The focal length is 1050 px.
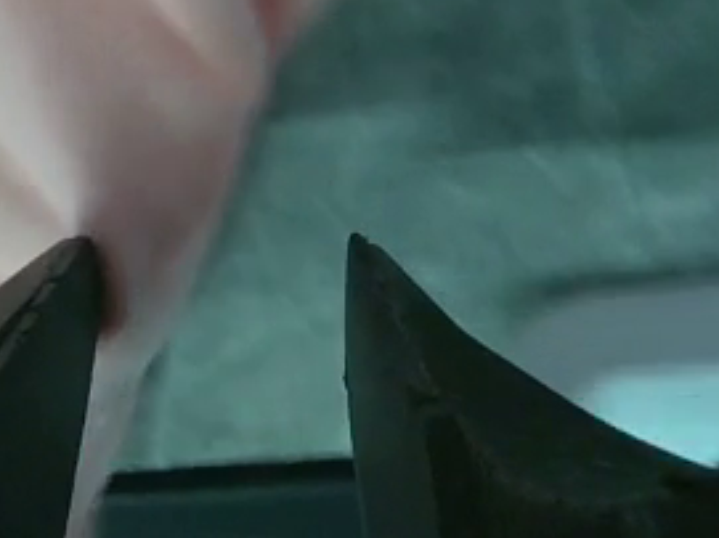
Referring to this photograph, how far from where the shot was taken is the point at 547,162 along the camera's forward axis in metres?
0.168

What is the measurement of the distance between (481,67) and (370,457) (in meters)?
0.065

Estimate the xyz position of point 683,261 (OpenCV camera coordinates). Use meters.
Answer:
(0.054, -0.002, 0.182)

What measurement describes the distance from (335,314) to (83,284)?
66 millimetres

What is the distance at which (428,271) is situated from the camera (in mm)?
185

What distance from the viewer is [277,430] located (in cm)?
21.9

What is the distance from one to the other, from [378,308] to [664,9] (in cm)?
6.6

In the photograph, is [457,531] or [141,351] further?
[141,351]

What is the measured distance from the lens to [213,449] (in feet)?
0.735

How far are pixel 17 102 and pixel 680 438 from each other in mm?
121

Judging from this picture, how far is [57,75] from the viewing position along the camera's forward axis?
0.488ft

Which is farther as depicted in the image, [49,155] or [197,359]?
[197,359]

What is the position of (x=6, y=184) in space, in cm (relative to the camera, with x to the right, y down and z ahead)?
(-5.7, -1.3, 16.3)

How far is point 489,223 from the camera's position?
17.7cm

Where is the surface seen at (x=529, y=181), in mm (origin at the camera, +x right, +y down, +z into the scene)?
(27, -14, 171)

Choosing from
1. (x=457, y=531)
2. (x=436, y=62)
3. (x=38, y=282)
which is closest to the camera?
(x=457, y=531)

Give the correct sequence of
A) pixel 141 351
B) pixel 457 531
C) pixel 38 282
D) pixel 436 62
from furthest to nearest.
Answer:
pixel 141 351, pixel 436 62, pixel 38 282, pixel 457 531

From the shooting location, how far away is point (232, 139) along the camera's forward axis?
6.36 inches

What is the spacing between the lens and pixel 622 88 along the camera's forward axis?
15.8 centimetres

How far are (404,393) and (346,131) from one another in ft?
0.256

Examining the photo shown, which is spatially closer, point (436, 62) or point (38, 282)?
point (38, 282)

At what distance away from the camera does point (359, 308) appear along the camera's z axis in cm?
12.9

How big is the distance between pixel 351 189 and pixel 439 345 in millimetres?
71
